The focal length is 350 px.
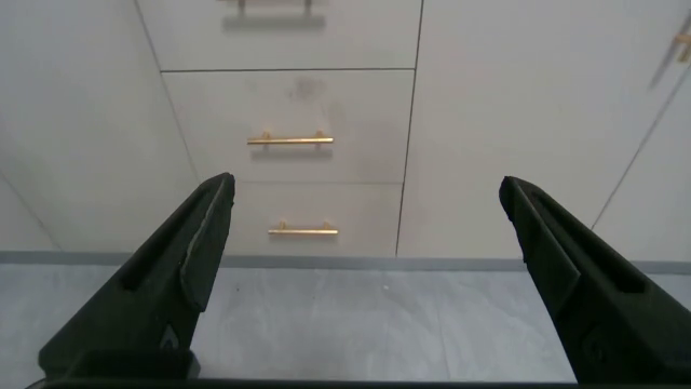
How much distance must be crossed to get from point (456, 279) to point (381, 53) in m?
0.576

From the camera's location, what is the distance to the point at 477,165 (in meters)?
0.671

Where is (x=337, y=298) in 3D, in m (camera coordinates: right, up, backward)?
(-0.016, -0.251, -0.847)

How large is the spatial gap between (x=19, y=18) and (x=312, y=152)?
473 millimetres

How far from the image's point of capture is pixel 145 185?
724 millimetres

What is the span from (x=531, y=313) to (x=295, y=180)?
60.7 centimetres

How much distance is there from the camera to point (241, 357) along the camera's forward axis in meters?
0.772

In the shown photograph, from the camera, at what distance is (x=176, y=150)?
0.661m

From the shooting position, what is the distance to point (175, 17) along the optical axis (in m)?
0.507

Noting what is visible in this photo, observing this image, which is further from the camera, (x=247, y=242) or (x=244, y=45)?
(x=247, y=242)

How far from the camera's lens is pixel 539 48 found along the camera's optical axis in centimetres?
52.9

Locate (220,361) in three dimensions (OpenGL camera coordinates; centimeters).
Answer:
(-27.0, -36.7, -77.1)

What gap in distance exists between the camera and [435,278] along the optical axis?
0.869 m

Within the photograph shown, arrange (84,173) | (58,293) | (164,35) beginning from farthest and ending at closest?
(58,293), (84,173), (164,35)

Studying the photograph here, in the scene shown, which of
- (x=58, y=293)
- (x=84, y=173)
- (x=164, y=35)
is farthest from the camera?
(x=58, y=293)

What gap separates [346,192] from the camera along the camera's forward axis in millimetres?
716

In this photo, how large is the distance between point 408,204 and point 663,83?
18.13 inches

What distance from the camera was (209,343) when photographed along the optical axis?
0.800m

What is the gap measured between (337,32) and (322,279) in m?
0.582

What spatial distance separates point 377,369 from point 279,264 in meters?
0.349

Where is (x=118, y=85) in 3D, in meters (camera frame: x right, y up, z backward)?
(-0.373, 0.178, -0.581)

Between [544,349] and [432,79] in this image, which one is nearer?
[432,79]

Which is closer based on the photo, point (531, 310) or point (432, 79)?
point (432, 79)
